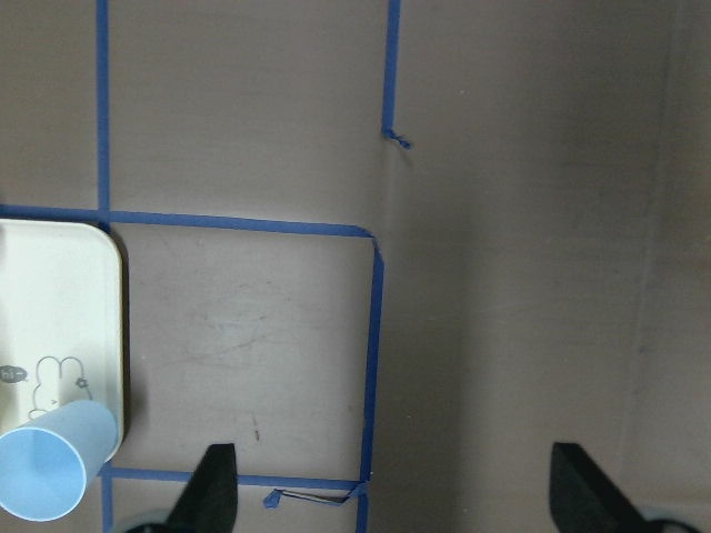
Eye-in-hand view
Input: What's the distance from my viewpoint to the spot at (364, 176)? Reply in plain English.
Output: It's about 44.4 cm away.
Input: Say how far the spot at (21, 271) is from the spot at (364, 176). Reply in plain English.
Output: I get 31.1 cm.
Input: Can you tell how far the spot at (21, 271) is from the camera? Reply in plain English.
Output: The spot at (21, 271) sits about 44.9 cm away.
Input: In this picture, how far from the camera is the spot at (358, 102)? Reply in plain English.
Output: I'd estimate 43.6 cm.
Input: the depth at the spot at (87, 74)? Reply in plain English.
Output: That's 42.8 cm.
